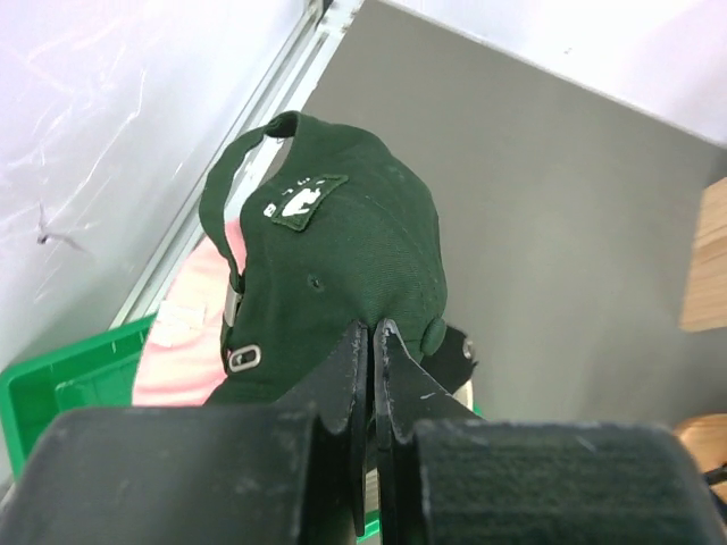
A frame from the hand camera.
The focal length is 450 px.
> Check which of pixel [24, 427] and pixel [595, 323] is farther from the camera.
pixel [595, 323]
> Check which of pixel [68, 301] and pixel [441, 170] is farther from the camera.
pixel [441, 170]
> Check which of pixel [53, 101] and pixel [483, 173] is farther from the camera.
pixel [483, 173]
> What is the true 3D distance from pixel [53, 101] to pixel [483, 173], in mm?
430
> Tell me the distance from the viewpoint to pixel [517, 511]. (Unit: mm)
29
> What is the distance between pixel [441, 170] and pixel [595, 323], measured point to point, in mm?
251
